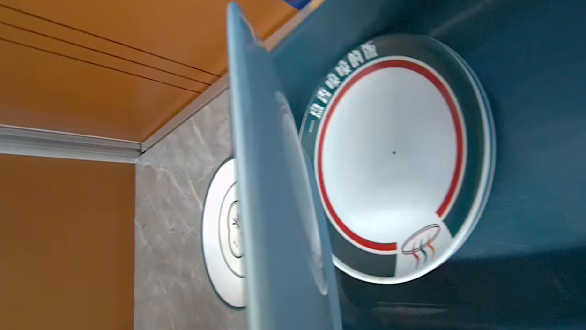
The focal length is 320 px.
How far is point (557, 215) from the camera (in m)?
0.19
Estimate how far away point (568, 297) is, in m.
0.18
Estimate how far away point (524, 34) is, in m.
0.20
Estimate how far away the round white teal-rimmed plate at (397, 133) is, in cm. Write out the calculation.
Actual size ≈ 17.0 cm
Opposite edges: (372, 39), (434, 268)
Size in the image = √((434 - 372)² + (268 - 39)²) = 237 px
Distance from the camera = focal length × actual size / size in the image = 320 × 17.0 / 237 = 23.0 cm
